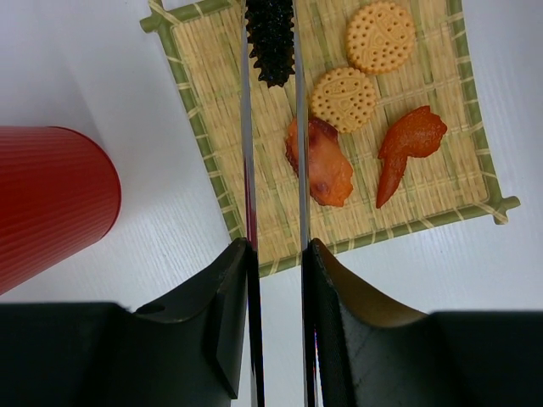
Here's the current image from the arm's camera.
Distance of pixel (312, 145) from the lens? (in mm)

241 millimeters

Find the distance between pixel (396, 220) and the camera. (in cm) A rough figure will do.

27 centimeters

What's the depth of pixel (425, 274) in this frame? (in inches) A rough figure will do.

11 inches

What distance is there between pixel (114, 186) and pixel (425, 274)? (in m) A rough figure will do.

0.27 meters

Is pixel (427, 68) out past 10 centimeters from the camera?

yes

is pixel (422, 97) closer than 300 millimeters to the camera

yes

